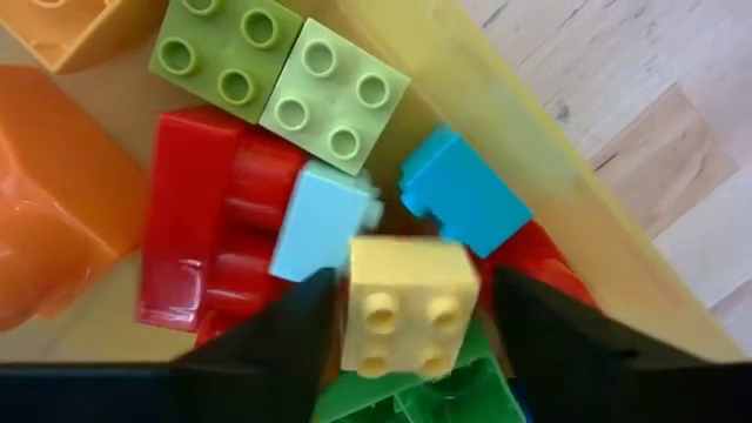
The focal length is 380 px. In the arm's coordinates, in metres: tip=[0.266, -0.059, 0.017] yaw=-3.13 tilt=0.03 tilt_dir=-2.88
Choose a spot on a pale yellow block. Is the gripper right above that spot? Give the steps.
Pale yellow block: pixel (395, 308)
Spot straight below the gripper: (414, 281)
Error right in the picture ~ -0.007 m
Error up in the picture ~ 0.003 m
Picture right, in the arm's axes = (cos(yaw), sin(yaw)) = (cos(-3.13), sin(-3.13)) = (-1.000, -0.012)
Picture up, in the arm's axes = (-sin(yaw), cos(yaw)) = (0.012, -1.000)
Move = error right * picture right + error up * picture up = -0.007 * (-1.000, -0.012) + 0.003 * (0.012, -1.000) = (0.007, -0.003) m
New position = tip + move = (0.266, -0.059) + (0.007, -0.003) = (0.273, -0.062) m
Length of the move = sqrt(0.007**2 + (-0.003)**2) = 0.008 m
Lined up (within 0.02 m)? 0.008 < 0.02, so yes
